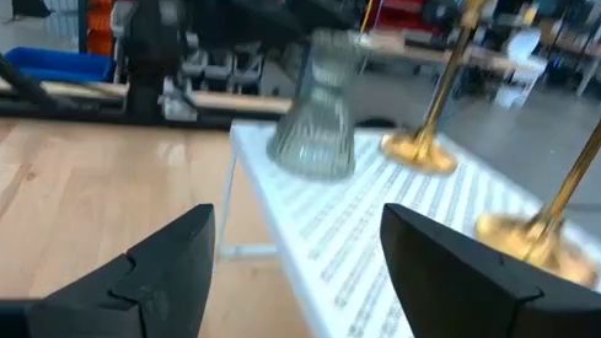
| Wrist camera up/down from the gripper axis toward the stand at pixel x=536, y=242 | Down. |
| hand lateral shift for the stand at pixel x=536, y=242 | Right by 15 cm. |
| sensor-to-stand at pixel x=536, y=242 distance | 23 cm. |
